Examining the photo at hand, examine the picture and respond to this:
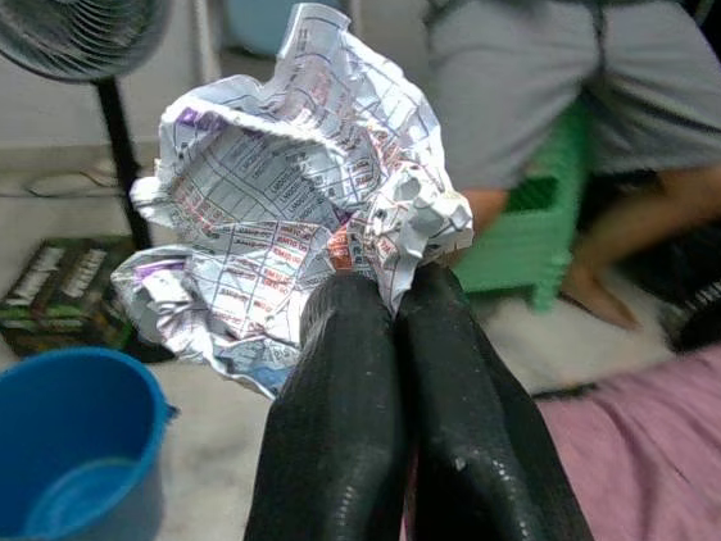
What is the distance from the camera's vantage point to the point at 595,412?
471 millimetres

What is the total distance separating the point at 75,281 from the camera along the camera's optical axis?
963 mm

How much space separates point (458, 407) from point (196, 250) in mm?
83

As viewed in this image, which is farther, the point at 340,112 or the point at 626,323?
the point at 626,323

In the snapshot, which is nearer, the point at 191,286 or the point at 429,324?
the point at 429,324

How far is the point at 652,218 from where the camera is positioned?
2.976 ft

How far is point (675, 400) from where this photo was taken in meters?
0.486

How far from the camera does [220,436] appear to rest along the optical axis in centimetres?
92.3

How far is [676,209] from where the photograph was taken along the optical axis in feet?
2.892

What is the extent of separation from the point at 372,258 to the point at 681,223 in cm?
97.1

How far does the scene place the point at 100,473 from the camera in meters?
0.853

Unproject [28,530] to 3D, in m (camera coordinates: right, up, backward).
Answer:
(-0.488, -0.381, -0.773)

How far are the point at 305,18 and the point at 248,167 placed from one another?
0.035 metres

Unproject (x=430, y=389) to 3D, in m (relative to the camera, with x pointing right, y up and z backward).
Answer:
(0.008, -0.014, -0.064)

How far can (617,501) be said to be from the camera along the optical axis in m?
0.395

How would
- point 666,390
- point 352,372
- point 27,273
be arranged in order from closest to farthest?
point 352,372 → point 666,390 → point 27,273

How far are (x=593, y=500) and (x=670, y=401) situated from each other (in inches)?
5.91
